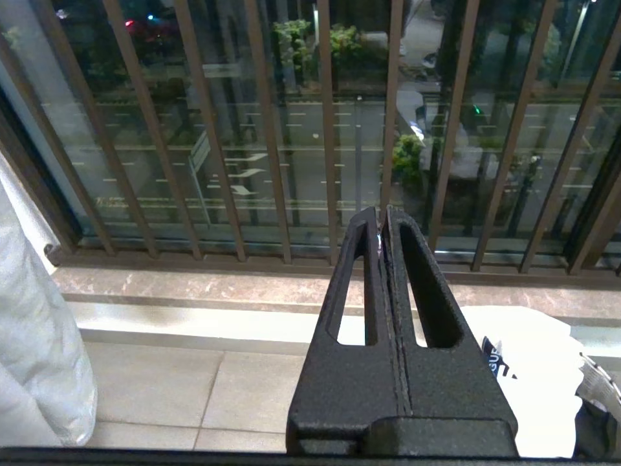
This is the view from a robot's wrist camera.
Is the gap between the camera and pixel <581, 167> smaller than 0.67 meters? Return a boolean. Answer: False
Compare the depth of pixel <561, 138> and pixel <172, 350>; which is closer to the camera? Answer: Pixel <561, 138>
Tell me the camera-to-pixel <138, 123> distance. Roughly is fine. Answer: Approx. 0.97 meters
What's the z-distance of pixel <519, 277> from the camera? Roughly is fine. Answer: Approx. 1.11 meters
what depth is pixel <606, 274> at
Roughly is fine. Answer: Approx. 1.08 meters
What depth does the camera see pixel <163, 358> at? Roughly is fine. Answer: Approx. 1.40 meters
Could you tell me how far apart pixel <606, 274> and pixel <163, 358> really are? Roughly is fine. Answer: Approx. 1.35 meters
